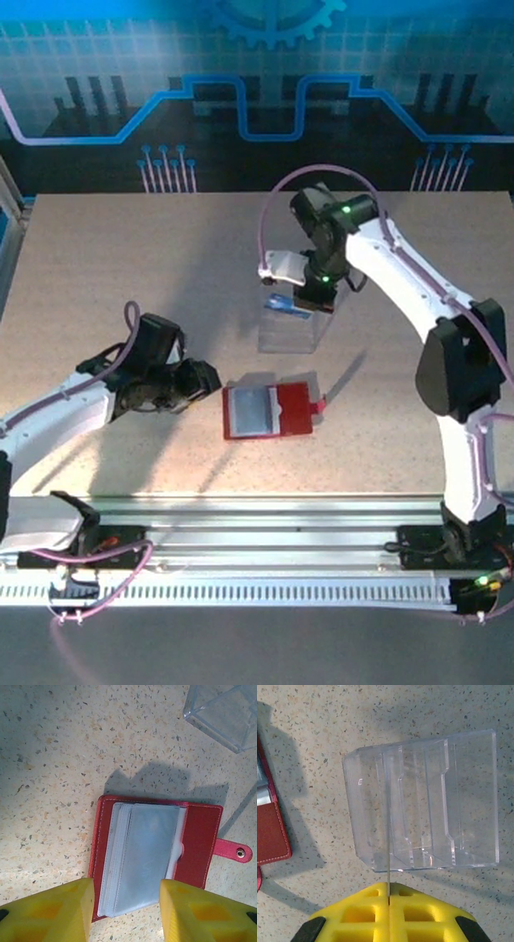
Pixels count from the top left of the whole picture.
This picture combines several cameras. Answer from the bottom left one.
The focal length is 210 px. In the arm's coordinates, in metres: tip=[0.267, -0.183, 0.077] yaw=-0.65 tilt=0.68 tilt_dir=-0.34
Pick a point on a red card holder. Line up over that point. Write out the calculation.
Red card holder: pixel (199, 840)
Spot straight below the gripper: (68, 841)
Gap right in the image ≈ 0.141 m
Gap up in the image ≈ -0.033 m
Image right, in the arm's axes = (cos(yaw), sin(yaw)) = (cos(-0.65), sin(-0.65)) = (0.796, -0.605)
Image up, in the arm's axes = (-sin(yaw), cos(yaw)) = (0.605, 0.796)
Move = gap right * image right + gap up * image up = 0.141 * (0.796, -0.605) + (-0.033) * (0.605, 0.796) = (0.092, -0.112) m
Target = tip + move = (0.267, -0.183) + (0.092, -0.112) = (0.359, -0.295) m
Length of the move = sqrt(0.092^2 + (-0.112)^2) = 0.145 m
Already lined up (within 0.02 m)? 0.145 >= 0.02, so no
